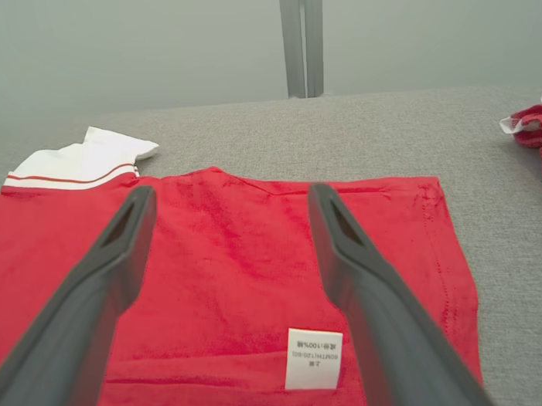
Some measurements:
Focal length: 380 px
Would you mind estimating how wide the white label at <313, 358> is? roughly 2.6 cm
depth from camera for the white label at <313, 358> roughly 18.5 cm
